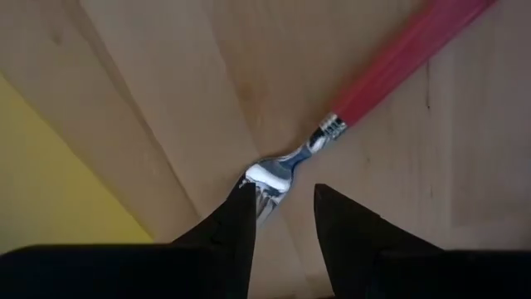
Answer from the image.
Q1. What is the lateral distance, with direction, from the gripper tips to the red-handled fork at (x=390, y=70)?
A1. 4.4 cm right

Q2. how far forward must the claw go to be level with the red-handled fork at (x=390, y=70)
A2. 2.7 cm

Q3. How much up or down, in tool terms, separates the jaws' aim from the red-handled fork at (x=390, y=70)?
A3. 4.9 cm up

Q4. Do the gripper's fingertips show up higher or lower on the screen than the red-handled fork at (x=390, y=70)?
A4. lower

